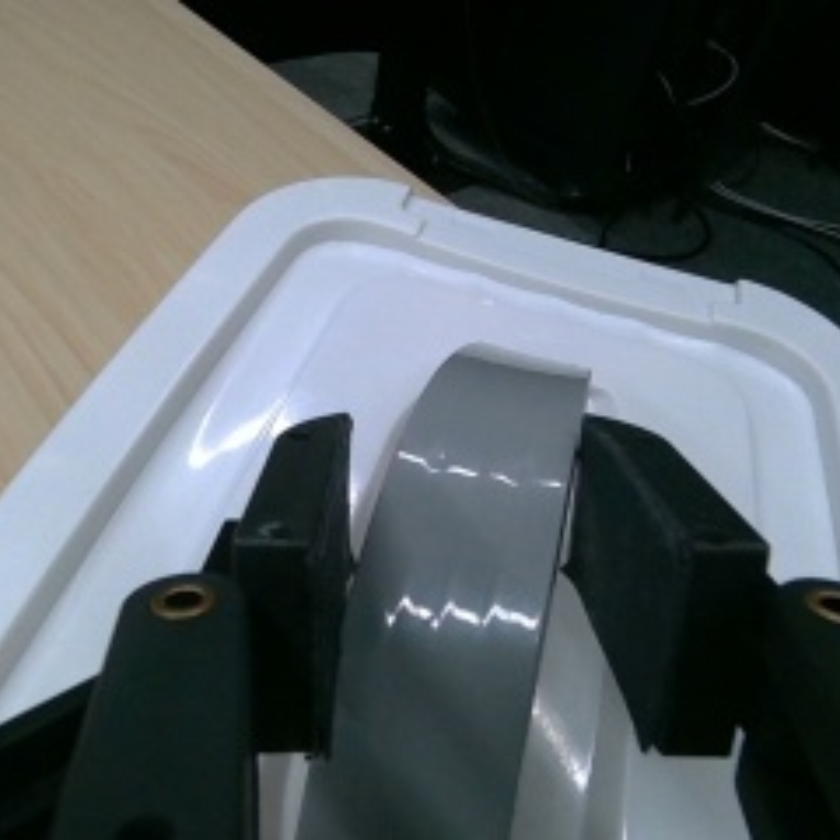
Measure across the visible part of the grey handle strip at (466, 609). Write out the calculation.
True size ≈ 2.3 cm
Endpoints: (353, 587), (545, 625)
Size in the image = √((545 - 353)² + (625 - 587)²) = 196 px
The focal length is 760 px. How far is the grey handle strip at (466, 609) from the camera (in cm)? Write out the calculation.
Depth = focal length · true size / size in the image = 760 · 2.3 / 196 = 8.9 cm
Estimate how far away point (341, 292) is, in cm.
19.1
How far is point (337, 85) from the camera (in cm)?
183.1
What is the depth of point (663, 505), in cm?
7.8
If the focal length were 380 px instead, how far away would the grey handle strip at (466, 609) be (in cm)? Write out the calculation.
Depth = focal length · true size / size in the image = 380 · 2.3 / 196 = 4.5 cm
